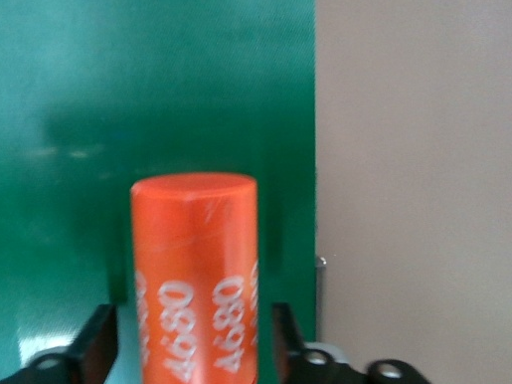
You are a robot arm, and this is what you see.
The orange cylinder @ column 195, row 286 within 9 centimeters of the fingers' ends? Yes.
